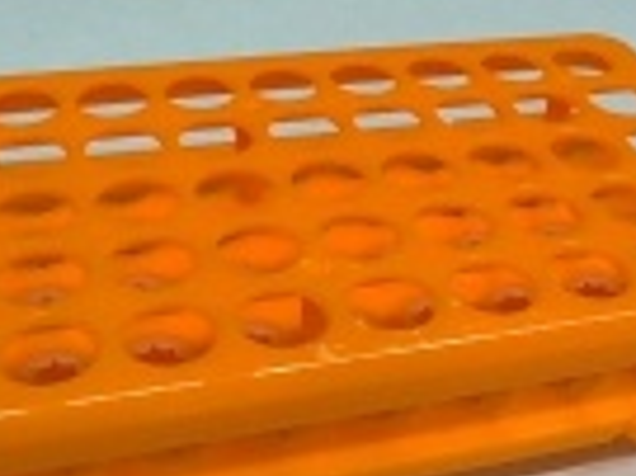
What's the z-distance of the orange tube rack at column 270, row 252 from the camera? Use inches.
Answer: 8.8
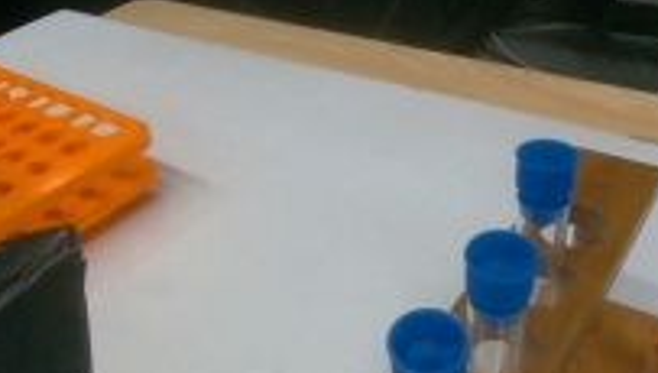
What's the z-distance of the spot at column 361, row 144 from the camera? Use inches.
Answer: 17.3
